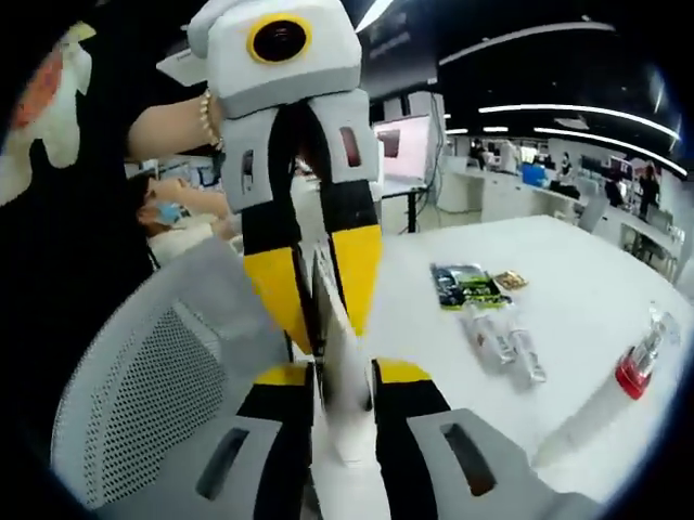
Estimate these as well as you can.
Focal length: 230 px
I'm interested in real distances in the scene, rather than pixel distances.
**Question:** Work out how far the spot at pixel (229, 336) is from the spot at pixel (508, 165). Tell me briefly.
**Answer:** Approximately 502.3 centimeters.

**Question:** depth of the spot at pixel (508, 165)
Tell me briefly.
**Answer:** Around 337.6 centimeters.

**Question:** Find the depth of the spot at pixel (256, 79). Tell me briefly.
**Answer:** Somewhere near 8.3 centimeters.

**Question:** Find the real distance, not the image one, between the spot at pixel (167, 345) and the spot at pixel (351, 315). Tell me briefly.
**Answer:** Roughly 17.8 centimeters.

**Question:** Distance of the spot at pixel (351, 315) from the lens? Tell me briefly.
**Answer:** 9.3 centimeters from the camera.

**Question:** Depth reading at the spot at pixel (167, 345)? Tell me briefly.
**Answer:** Close to 15.0 centimeters.

